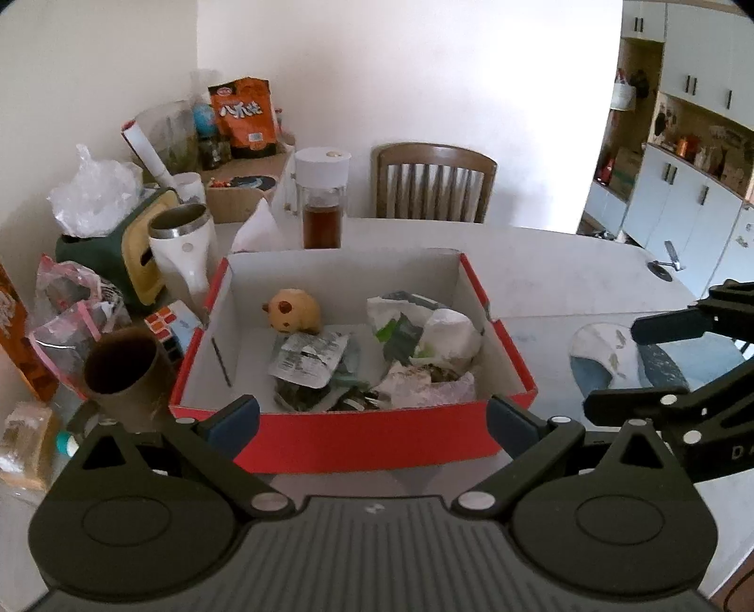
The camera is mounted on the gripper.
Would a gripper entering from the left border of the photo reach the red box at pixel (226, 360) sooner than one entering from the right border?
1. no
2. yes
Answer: 2
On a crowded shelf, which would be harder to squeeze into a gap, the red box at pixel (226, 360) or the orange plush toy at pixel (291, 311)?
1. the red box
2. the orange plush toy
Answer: 1
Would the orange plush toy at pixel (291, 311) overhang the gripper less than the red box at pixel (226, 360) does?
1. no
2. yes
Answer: 2
